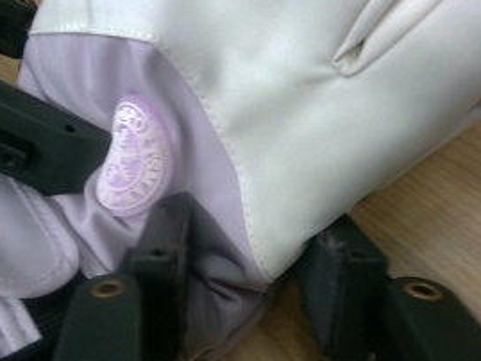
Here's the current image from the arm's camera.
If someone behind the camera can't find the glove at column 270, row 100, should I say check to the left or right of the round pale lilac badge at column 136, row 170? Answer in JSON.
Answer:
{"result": "right"}
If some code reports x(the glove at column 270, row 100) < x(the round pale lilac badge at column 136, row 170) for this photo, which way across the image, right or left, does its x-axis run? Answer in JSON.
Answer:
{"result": "left"}
